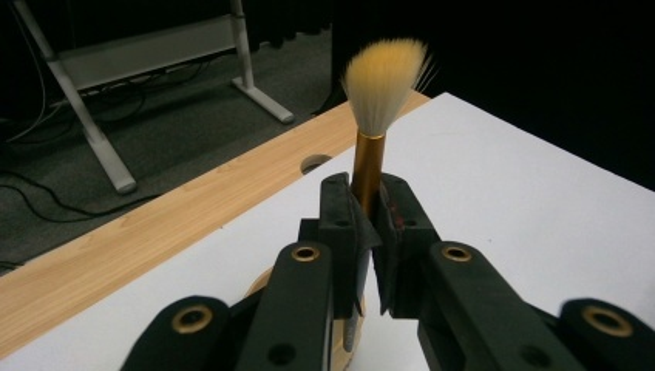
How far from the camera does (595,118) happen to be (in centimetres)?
66.4

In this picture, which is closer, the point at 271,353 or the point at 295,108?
the point at 271,353

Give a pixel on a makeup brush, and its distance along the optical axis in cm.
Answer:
(369, 166), 9.4 cm

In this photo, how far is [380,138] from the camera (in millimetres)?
91

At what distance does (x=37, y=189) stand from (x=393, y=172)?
1.449 m

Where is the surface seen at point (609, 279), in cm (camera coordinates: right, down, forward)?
(25.8, 8.5, 30.5)

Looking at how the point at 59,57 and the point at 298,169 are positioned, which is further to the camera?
the point at 59,57

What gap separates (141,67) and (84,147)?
42.2cm

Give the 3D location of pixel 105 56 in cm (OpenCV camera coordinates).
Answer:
(-86.2, -50.2, 128.9)

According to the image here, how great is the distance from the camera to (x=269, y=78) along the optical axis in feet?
6.207

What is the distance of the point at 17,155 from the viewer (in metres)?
1.369

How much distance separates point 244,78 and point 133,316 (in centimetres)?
154.7

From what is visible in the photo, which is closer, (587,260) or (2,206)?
(587,260)

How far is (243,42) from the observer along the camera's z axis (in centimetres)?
152.5

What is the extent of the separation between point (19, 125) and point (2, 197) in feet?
1.254

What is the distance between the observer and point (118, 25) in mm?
1272

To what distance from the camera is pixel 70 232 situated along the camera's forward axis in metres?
1.121

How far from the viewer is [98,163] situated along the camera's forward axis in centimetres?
135.7
